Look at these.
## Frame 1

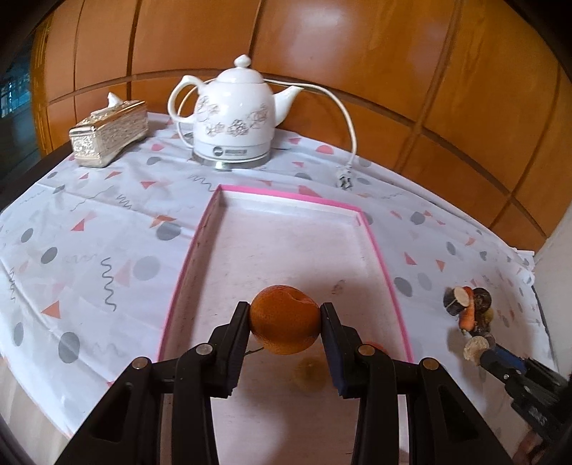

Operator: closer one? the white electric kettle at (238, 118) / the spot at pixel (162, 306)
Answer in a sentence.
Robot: The spot at pixel (162, 306) is the nearer one.
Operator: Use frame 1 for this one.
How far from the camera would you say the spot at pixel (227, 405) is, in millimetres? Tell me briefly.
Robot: Somewhere near 122 millimetres.
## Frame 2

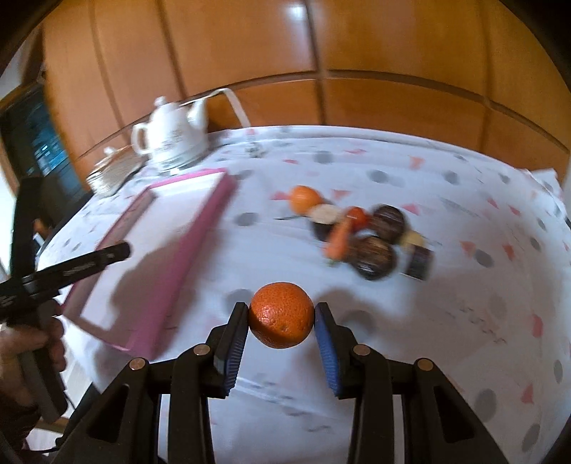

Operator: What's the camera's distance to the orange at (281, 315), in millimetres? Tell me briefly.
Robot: 107 millimetres or so.
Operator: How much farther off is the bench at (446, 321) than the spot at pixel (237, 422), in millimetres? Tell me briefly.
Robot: 26 millimetres behind.
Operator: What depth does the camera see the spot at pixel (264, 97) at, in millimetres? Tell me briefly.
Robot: 426 millimetres.
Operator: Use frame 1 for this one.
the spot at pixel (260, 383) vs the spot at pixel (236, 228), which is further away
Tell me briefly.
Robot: The spot at pixel (236, 228), by depth.
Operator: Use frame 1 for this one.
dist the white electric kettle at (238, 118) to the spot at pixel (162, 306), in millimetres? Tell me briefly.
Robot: Just about 275 millimetres.
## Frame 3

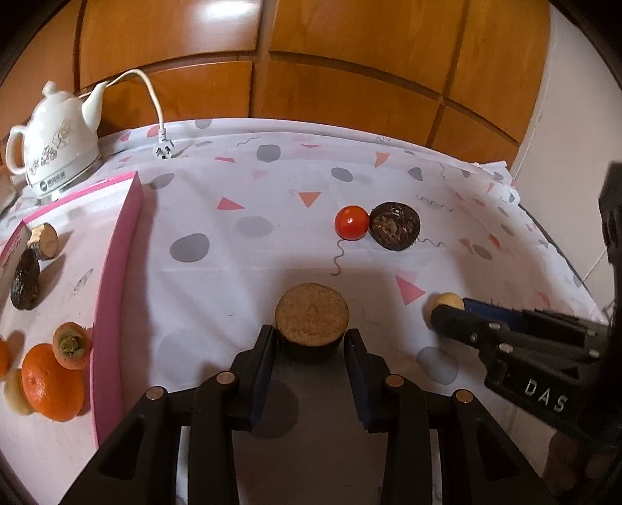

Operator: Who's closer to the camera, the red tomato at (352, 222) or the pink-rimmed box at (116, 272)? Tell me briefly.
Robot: The pink-rimmed box, by the look of it.
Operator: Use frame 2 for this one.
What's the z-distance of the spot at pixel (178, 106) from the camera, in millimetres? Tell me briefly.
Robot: Roughly 399 millimetres.
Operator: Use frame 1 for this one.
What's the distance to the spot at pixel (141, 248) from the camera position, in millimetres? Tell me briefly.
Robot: Estimated at 201 millimetres.
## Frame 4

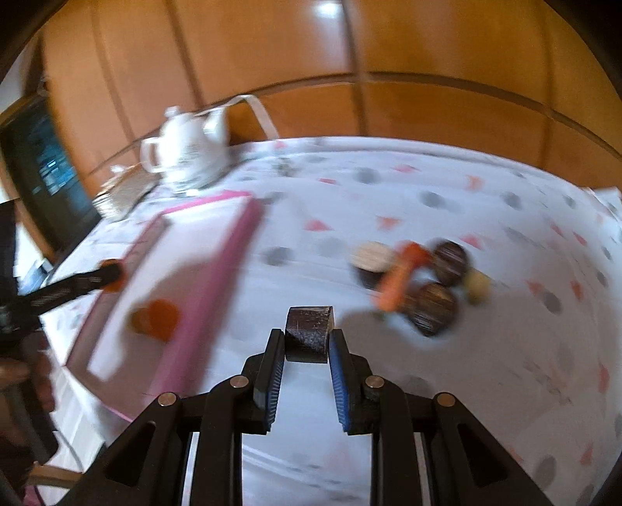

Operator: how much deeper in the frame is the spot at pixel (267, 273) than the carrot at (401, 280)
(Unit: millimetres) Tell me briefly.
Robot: 54 millimetres, approximately.
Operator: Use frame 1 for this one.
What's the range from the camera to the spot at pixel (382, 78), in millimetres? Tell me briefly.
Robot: Approximately 306 millimetres.
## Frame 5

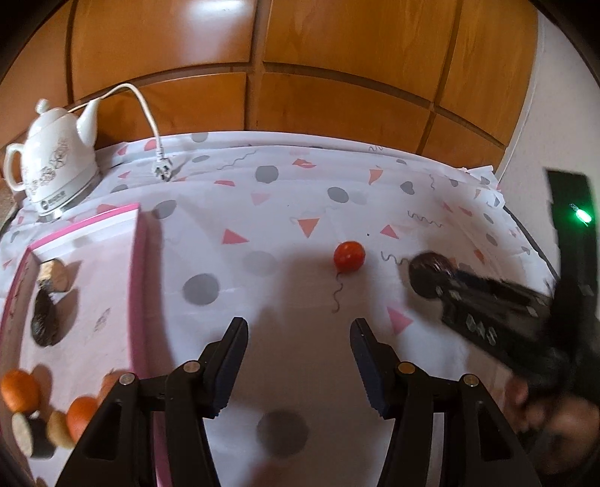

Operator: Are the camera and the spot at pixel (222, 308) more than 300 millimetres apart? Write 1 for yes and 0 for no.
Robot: 0
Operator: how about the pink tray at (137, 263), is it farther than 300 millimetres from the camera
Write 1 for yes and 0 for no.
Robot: 0
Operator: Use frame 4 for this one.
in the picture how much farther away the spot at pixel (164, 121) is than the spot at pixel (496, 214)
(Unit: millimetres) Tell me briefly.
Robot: Something like 262 millimetres.
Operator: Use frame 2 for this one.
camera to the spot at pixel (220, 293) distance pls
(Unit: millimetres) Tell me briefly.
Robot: About 202 millimetres from the camera.
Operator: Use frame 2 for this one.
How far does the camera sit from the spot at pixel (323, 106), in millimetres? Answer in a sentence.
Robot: The depth is 408 millimetres.
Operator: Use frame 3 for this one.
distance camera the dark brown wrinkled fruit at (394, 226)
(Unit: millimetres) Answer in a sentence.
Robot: I'd estimate 185 millimetres.
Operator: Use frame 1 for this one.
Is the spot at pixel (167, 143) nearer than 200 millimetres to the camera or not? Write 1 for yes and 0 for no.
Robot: 0
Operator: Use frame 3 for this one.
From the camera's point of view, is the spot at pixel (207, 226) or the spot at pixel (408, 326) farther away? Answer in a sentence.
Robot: The spot at pixel (207, 226) is farther.
